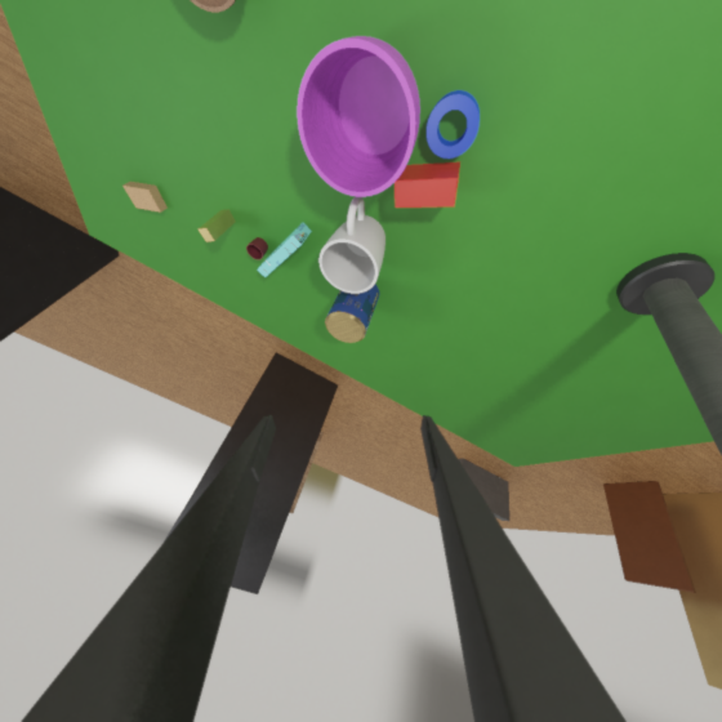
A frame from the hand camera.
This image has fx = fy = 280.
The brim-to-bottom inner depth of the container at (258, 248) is 2.4 cm.
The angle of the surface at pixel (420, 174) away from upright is 2°.
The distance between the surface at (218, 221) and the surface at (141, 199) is 16.4 cm.
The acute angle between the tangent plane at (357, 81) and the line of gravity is 90°.
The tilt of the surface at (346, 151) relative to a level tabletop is 73°.
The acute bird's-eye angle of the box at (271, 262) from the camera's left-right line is 42°.
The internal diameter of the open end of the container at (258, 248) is 2.9 cm.
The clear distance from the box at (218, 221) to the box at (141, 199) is 11.7 cm.
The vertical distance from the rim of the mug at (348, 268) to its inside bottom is 8.4 cm.
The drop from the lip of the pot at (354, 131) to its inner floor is 8.1 cm.
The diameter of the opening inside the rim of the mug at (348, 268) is 8.1 cm.
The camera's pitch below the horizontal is 35°.
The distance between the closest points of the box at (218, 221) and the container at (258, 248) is 3.8 cm.
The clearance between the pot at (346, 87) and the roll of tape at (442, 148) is 1.1 cm.
